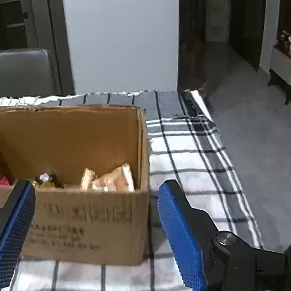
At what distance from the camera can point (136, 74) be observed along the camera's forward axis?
4.847 feet

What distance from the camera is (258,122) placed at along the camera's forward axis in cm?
189.3

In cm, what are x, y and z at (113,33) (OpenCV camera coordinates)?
(-15.4, -57.8, 131.6)

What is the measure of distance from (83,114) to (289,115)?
2.061 meters

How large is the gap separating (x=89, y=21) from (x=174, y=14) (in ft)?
1.458

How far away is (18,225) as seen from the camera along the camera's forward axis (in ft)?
0.272

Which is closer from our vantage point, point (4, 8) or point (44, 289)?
point (44, 289)

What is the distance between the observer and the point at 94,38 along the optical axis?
132.8 centimetres

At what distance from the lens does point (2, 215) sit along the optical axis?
8.1cm

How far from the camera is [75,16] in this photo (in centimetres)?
124.1

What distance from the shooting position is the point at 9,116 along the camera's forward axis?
1.122ft

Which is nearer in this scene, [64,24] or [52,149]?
[52,149]

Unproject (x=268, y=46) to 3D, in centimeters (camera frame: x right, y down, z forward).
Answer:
(122.8, -90.0, 232.7)

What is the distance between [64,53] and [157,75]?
1.725ft

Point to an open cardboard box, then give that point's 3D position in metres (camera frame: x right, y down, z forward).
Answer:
(93, 227), at (-0.050, 0.084, 0.262)

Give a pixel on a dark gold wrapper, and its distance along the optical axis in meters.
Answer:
(46, 180), 0.398 meters

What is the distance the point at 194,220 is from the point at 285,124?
2065 mm

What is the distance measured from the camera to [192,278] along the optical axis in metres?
0.079
